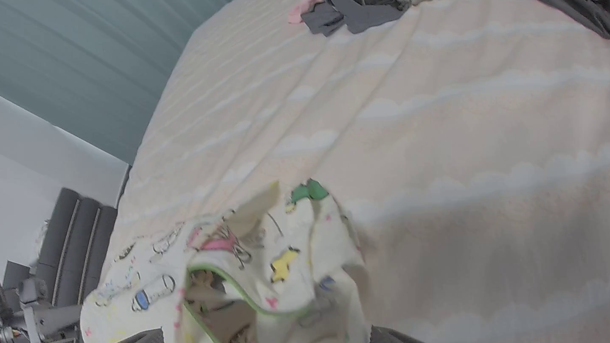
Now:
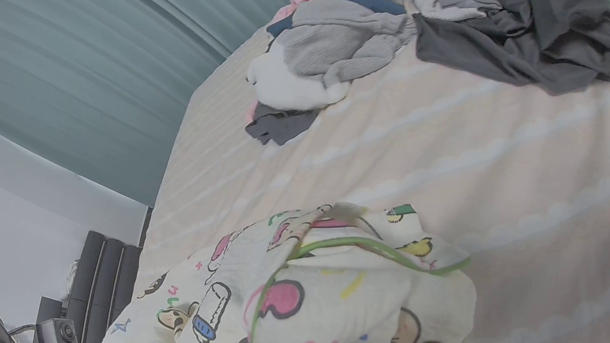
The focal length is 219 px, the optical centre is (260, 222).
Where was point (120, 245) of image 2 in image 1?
[96, 205]
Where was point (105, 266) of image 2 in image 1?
[79, 228]
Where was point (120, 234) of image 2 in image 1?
[96, 193]
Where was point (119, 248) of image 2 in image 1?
[95, 208]
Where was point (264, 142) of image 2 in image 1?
[328, 33]
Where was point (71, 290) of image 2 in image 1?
[40, 254]
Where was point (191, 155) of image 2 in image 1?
[198, 76]
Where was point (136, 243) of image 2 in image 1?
[113, 203]
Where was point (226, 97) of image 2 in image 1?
[247, 18]
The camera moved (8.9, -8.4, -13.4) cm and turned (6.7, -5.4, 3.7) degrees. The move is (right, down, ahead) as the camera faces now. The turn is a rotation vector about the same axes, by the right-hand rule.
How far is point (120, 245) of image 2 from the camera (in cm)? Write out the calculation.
Match in image 1: (96, 205)
Lens distortion: too large to triangulate
Depth ≈ 180.3 cm
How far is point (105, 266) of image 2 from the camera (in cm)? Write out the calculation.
Match in image 1: (79, 228)
Lens distortion: too large to triangulate
Depth ≈ 162.6 cm
